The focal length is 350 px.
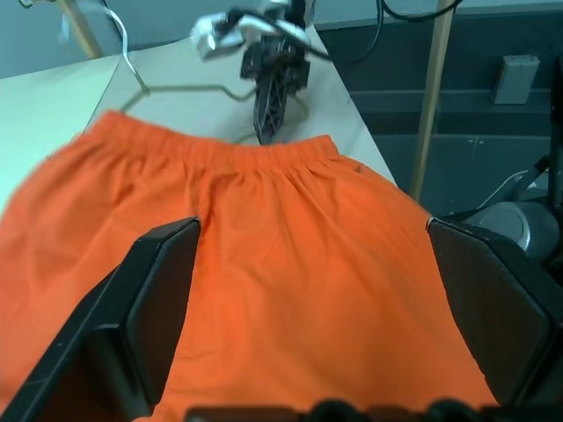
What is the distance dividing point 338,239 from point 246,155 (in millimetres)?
146

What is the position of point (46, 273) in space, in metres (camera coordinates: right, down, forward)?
(-0.192, 0.051, 0.282)

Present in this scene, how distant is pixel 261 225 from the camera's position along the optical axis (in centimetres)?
29.3

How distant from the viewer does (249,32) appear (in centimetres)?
32.9

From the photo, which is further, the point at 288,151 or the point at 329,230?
the point at 288,151

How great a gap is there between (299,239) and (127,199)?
0.161 meters

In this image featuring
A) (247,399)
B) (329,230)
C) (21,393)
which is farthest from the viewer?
(329,230)

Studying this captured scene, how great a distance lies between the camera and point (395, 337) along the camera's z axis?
0.215m

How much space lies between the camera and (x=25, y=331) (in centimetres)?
25.7

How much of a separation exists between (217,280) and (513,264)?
8.48 inches

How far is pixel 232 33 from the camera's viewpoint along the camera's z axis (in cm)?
32.4

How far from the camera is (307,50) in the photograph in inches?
13.72

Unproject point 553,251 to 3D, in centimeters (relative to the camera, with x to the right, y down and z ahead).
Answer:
(28.4, 4.1, 35.3)

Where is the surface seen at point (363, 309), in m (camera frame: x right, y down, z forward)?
(0.056, 0.066, 0.231)

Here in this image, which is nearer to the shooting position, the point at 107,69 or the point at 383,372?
the point at 383,372

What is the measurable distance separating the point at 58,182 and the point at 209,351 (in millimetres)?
214

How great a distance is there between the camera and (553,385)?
0.201 ft

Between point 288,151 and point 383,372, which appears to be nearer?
point 383,372

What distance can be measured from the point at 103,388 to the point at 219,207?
253 millimetres

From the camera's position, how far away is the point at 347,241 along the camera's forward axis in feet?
0.894

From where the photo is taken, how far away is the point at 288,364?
207 millimetres

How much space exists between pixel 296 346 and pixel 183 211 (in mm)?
158

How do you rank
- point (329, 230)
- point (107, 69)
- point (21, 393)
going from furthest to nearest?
point (107, 69) > point (329, 230) > point (21, 393)
